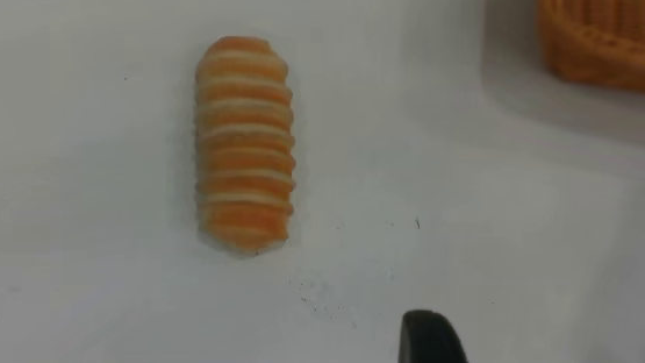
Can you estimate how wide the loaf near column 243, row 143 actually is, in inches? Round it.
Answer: 2 inches
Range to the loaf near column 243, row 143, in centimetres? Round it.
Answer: 41 centimetres
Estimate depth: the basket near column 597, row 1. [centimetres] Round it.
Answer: 51 centimetres
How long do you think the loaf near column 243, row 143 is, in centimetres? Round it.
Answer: 14 centimetres
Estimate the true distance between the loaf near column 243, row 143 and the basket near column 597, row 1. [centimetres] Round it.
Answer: 28 centimetres
